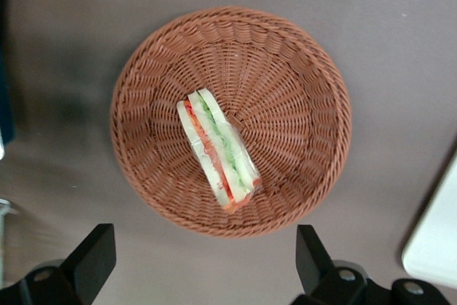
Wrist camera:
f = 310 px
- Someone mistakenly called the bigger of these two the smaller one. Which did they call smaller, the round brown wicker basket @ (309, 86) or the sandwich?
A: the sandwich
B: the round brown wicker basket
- B
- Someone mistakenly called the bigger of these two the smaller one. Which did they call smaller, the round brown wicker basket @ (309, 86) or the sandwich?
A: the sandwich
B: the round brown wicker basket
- B
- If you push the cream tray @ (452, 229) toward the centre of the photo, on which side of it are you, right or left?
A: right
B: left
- A
